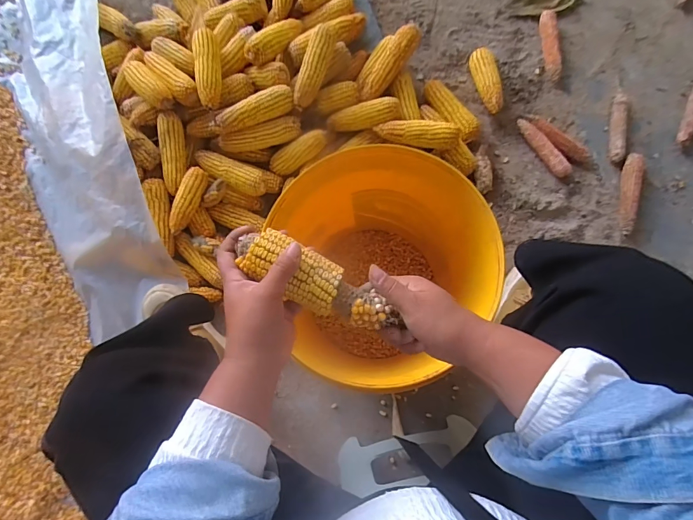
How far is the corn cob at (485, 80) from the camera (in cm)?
81.8
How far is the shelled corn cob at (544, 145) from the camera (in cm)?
79.3
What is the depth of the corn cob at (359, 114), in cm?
77.7
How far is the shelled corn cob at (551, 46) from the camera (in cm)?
81.1
